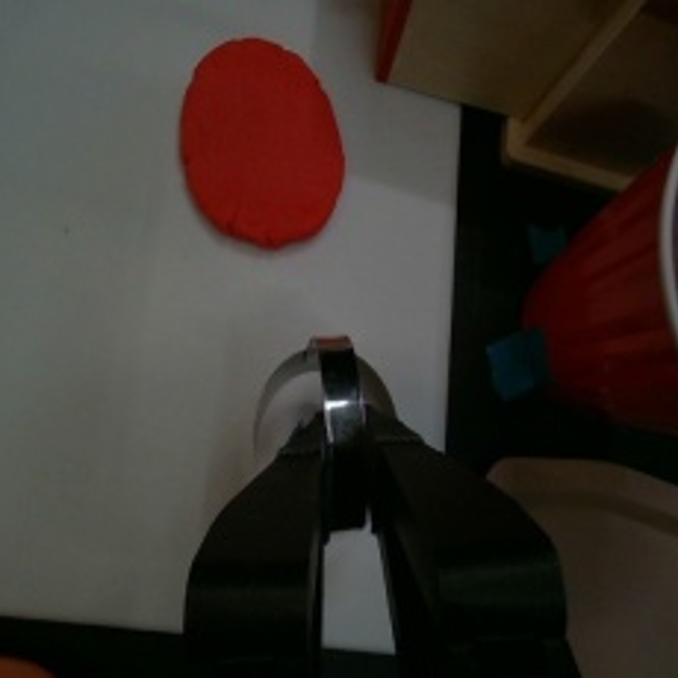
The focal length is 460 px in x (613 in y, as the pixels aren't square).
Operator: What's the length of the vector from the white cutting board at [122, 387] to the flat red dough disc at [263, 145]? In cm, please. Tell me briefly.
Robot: Close to 10.7 cm.
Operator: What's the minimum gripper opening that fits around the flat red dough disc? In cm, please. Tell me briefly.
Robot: 7.6 cm, roughly.
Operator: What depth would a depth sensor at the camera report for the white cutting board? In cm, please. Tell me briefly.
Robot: Roughly 20.8 cm from the viewpoint.
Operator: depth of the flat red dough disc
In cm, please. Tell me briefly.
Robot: It's 22.0 cm away.
